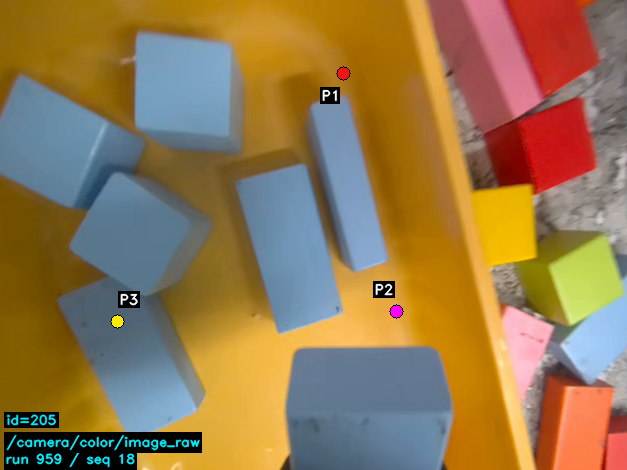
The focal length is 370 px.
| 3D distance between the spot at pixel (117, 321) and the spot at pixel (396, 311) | 11 centimeters. |
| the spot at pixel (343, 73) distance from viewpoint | 16 centimeters. |
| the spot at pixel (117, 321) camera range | 15 centimeters. |
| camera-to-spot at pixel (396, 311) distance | 16 centimeters. |
